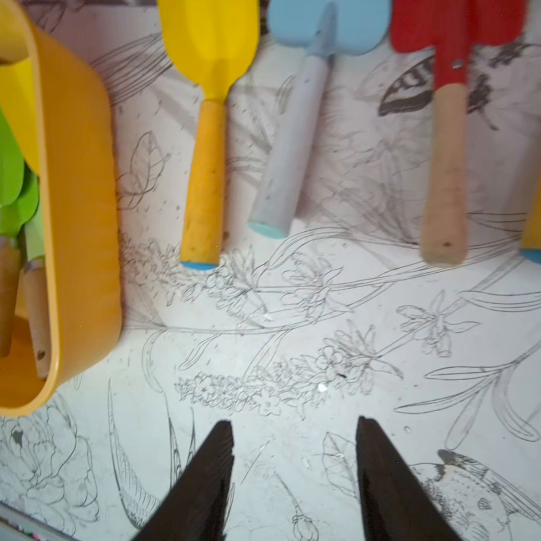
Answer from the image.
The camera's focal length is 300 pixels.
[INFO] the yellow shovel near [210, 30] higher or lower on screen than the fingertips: Higher.
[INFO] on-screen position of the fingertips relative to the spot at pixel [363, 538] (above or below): Above.
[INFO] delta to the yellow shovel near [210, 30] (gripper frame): Left 5.9 cm; up 12.8 cm; forward 18.4 cm.
